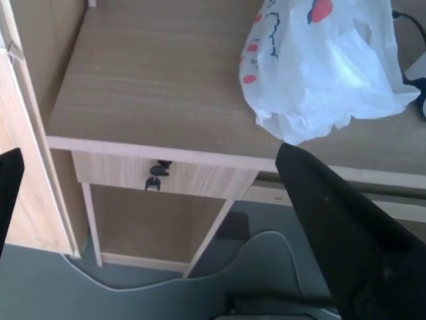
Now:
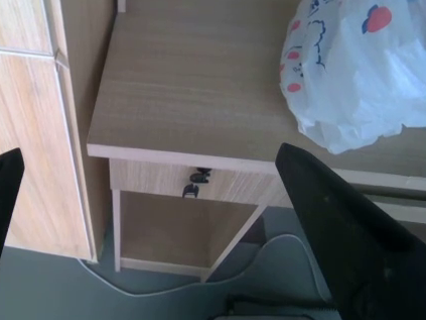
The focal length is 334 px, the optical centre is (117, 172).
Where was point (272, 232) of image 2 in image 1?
[256, 229]
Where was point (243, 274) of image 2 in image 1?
[225, 270]
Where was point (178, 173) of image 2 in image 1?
[140, 165]
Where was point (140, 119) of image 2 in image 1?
[100, 111]
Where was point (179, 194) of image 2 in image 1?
[143, 187]
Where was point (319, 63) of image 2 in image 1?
[273, 54]
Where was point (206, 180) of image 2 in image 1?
[166, 172]
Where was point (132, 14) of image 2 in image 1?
[103, 9]
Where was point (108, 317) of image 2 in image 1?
[89, 312]
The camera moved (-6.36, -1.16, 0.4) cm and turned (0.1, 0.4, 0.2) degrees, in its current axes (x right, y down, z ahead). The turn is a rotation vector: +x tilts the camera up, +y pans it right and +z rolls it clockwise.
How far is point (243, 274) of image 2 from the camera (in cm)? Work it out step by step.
Match in image 1: (225, 270)
Lens distortion: small
Without the rotation = (225, 270) rotated by (-0.1, -0.4, -0.2) degrees = (223, 270)
Disparity in x = 223 - 243 = -20 px
Pixels from centre = 223 - 117 = 106 px
Depth = (focal length × move right - pixels from centre × move ahead) / disparity = (334 × (-6.36) - 106 × 0.4) / (-20) = (-2124.24 - 42.4) / (-20) = -2166.64 / (-20) = 108.3 cm
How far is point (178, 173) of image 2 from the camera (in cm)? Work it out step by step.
Match in image 1: (140, 165)
Lens distortion: small
Without the rotation = (140, 165) rotated by (-0.1, -0.4, -0.2) degrees = (138, 166)
Disparity in x = 138 - 178 = -40 px
Pixels from centre = 138 - 117 = 21 px
Depth = (focal length × move right - pixels from centre × move ahead) / disparity = (334 × (-6.36) - 21 × 0.4) / (-40) = (-2124.24 - 8.4) / (-40) = -2132.64 / (-40) = 53.3 cm
